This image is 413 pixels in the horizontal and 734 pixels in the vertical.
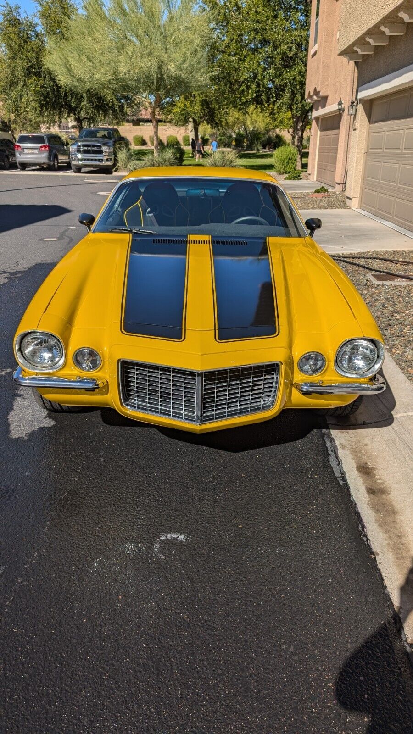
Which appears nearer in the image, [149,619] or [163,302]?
[149,619]

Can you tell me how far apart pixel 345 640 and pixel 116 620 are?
955 millimetres

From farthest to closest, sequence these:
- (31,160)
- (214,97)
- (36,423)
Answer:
(214,97), (31,160), (36,423)

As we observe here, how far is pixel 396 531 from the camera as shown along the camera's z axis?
2.77 metres

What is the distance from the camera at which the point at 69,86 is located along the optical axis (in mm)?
31094

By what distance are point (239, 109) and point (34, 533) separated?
101 ft

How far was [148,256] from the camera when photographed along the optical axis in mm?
3682

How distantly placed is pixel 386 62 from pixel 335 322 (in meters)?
10.6

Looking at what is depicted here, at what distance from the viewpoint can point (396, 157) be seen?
1086 cm

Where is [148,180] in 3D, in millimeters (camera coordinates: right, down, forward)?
(-503, -1624, 4672)

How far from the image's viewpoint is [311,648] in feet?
7.05

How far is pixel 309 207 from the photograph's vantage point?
14805 millimetres

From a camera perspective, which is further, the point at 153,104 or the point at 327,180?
the point at 153,104

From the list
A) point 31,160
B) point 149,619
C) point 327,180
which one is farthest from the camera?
point 31,160

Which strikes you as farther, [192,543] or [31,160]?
[31,160]

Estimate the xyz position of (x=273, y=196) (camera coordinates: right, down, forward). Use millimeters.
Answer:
(577, -1472, 4621)

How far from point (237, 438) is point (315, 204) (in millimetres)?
12946

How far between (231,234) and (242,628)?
295 cm

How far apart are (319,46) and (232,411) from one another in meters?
21.1

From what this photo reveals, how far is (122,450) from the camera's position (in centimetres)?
351

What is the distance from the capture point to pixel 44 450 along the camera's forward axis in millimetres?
3504

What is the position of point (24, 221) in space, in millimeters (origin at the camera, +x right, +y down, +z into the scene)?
(-4284, -3411, 12570)

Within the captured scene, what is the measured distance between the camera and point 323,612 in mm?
2322
